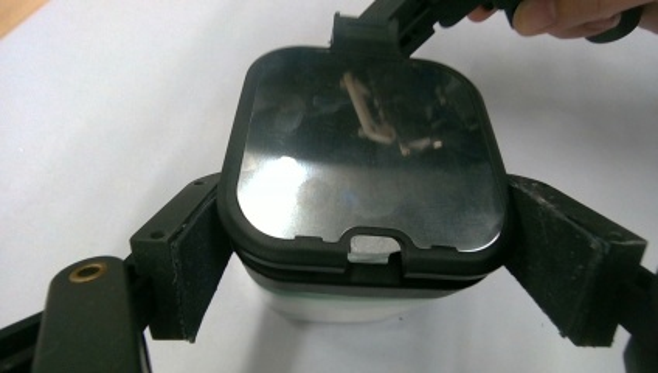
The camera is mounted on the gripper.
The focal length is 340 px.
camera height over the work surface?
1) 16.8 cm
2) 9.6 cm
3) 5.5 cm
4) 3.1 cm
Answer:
1)
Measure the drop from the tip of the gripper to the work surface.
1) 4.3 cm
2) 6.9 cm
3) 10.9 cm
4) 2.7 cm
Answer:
2)
